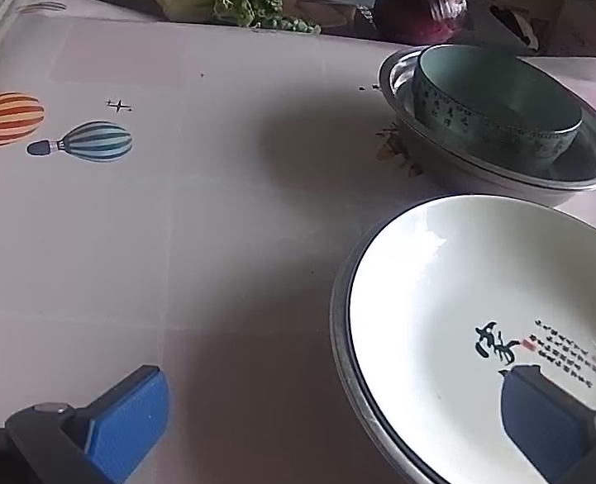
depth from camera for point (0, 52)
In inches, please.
17.0 in
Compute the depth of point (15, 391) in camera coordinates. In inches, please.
9.1 in
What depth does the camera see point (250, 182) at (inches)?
14.0 in
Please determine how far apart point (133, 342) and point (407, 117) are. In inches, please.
7.8 in
